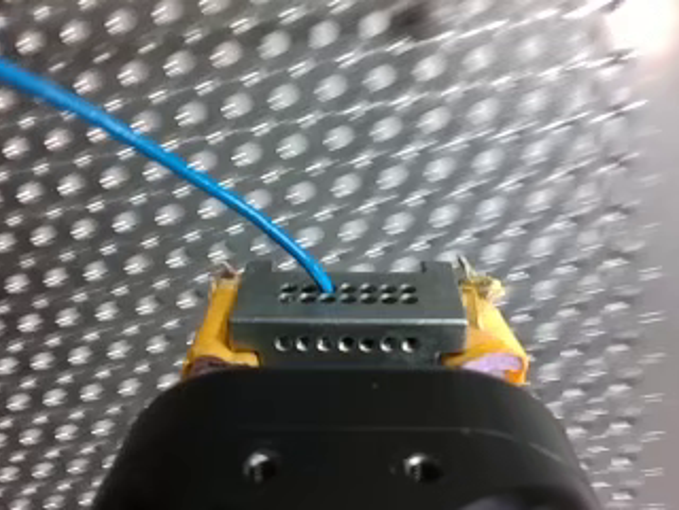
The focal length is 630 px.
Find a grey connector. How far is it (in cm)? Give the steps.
Location: (344, 304)
Edge pixels: (230, 314), (465, 314)
Size in the image = 465 - 230 = 235 px
Real size ≈ 4.3 cm
Depth = focal length * real size / size in the image = 630 * 4.3 / 235 = 11.5 cm
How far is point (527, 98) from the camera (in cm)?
25.5
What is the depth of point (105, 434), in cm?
32.3
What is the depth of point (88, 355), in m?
0.312
